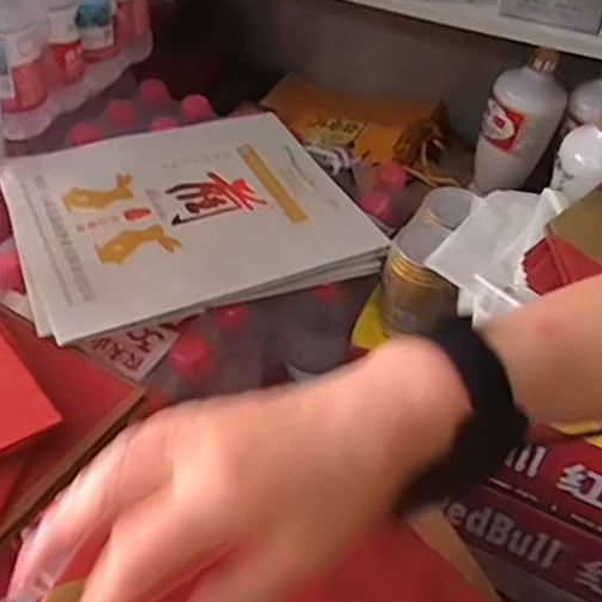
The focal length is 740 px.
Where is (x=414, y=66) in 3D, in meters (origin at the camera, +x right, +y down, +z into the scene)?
(0.171, -0.352, 1.082)

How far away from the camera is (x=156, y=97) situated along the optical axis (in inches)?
33.76

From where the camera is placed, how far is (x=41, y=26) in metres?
0.707

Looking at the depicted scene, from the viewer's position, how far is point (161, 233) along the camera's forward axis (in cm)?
63.7

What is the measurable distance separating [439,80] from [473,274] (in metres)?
0.584

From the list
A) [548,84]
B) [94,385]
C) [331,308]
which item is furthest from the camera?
[548,84]

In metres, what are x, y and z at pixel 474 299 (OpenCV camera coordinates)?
(0.136, -0.002, 0.587)

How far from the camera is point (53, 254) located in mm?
604

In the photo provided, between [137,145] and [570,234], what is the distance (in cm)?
40.8

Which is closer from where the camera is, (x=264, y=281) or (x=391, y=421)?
(x=391, y=421)

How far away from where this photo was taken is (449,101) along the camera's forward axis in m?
1.112

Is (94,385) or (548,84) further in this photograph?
(548,84)

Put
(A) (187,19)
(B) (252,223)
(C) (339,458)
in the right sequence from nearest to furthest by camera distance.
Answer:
(C) (339,458), (B) (252,223), (A) (187,19)

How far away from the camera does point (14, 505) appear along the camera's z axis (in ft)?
1.491

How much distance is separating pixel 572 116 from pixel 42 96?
0.583m

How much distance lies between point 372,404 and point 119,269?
0.338m

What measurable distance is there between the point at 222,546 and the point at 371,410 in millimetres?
80

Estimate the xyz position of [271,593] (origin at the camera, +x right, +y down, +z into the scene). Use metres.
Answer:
(-0.011, 0.112, 0.305)

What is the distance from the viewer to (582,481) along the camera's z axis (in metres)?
0.646

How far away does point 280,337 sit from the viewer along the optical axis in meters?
0.724

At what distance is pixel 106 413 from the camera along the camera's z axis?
0.516m

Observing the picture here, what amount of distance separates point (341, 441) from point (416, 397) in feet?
0.126

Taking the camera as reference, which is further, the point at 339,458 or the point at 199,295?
the point at 199,295
